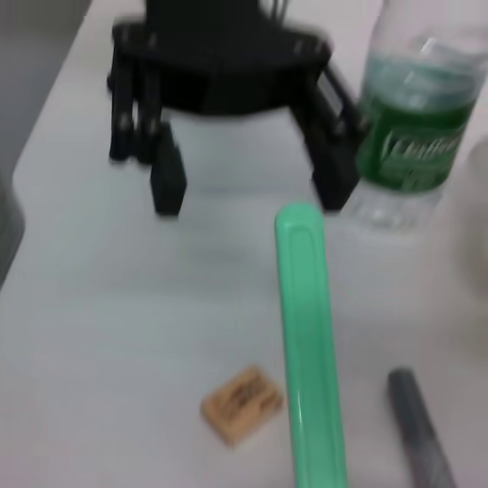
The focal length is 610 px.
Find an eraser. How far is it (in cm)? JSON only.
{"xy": [243, 406], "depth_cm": 27.4}
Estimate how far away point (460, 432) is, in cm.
27.5
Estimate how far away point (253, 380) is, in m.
0.283
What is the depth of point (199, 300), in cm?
33.3
